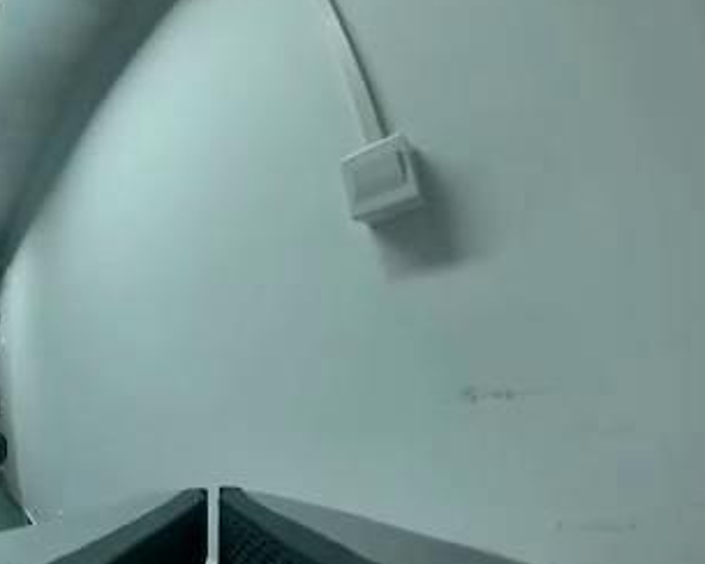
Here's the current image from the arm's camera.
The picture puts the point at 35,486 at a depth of 50.6 inches.
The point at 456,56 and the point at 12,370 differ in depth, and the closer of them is the point at 456,56.
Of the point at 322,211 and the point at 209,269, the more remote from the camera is the point at 209,269.
